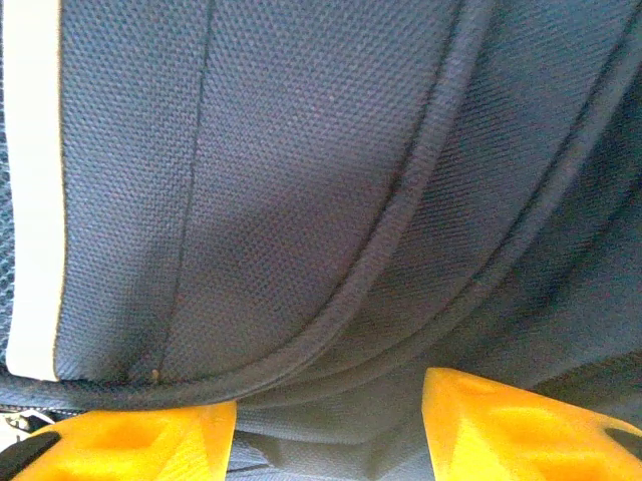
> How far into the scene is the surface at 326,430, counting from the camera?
9.6 centimetres
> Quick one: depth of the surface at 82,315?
6.8 centimetres
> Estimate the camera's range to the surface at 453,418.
7.4 centimetres
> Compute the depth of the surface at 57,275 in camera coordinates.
6.5 centimetres
